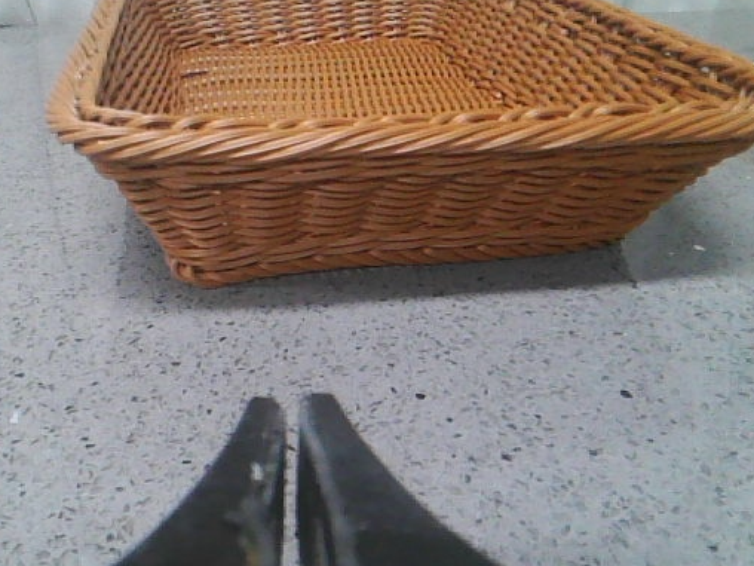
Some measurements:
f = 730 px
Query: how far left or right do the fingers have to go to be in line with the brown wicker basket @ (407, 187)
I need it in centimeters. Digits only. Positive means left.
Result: -3.9
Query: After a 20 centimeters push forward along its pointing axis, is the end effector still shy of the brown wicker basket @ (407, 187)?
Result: No
